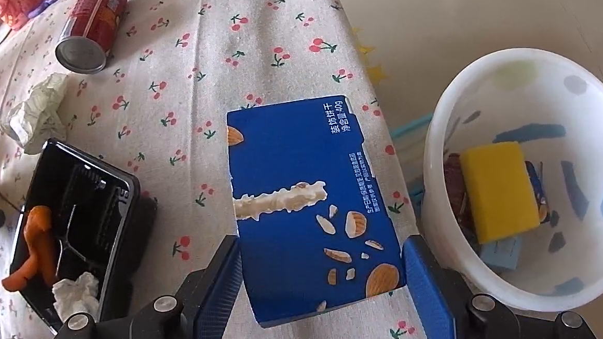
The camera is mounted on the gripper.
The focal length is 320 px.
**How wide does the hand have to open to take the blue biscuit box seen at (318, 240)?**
5.6 centimetres

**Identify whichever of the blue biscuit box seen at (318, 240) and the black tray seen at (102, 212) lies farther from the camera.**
the black tray

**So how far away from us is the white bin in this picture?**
23.2 centimetres

